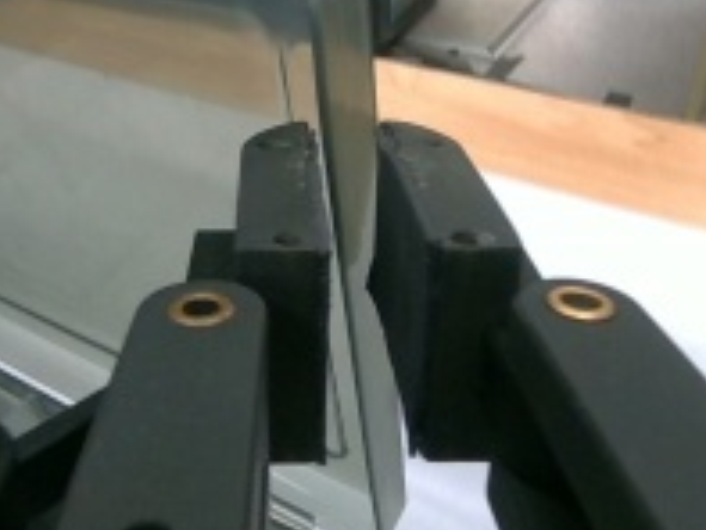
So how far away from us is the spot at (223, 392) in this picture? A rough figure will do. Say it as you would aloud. Six centimetres.
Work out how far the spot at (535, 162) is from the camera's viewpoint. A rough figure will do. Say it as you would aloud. Thirty-seven centimetres.
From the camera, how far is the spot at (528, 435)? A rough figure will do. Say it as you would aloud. Eight centimetres.
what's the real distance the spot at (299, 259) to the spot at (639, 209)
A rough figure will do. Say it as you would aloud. Thirty centimetres.
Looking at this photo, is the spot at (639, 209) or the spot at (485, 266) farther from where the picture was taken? The spot at (639, 209).
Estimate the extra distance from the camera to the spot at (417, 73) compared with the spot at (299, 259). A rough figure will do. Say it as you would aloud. Thirty-five centimetres.
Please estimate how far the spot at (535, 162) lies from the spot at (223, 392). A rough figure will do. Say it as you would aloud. Thirty-three centimetres.
